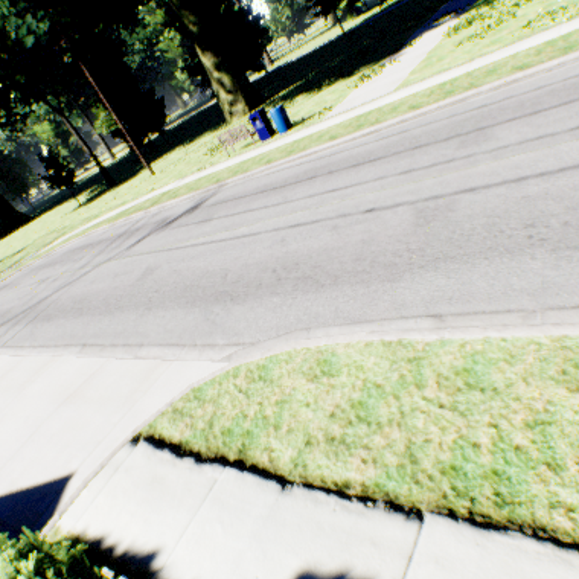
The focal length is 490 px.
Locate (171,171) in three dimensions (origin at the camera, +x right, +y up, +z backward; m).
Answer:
(-7.12, 7.04, -28.65)

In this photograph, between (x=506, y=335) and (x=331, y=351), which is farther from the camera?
(x=331, y=351)

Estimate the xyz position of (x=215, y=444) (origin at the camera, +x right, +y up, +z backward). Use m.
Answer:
(-0.86, -1.77, -5.55)

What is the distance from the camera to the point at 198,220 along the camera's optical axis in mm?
15242

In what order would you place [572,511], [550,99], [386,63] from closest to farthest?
[572,511], [550,99], [386,63]

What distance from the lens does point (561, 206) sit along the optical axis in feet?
21.2

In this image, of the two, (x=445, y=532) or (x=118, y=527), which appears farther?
(x=118, y=527)

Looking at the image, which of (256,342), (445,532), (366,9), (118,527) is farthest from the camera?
(366,9)

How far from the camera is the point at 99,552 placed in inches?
196

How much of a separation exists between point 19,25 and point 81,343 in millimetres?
25180

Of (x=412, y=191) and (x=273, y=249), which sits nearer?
(x=412, y=191)

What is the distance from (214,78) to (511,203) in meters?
30.8

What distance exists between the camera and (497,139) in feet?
30.2

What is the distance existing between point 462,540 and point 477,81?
12.0 m

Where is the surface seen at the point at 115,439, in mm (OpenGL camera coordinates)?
(-2474, -2115, -6726)

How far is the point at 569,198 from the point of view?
6514 mm

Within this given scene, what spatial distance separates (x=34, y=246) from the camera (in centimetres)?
3092

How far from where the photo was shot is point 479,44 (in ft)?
53.8

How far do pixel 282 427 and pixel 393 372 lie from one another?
132 centimetres

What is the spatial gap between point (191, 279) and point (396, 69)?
46.5 ft

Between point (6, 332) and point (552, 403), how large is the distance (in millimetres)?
15884

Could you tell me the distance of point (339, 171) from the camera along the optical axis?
12323 millimetres

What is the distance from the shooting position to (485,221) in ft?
23.0
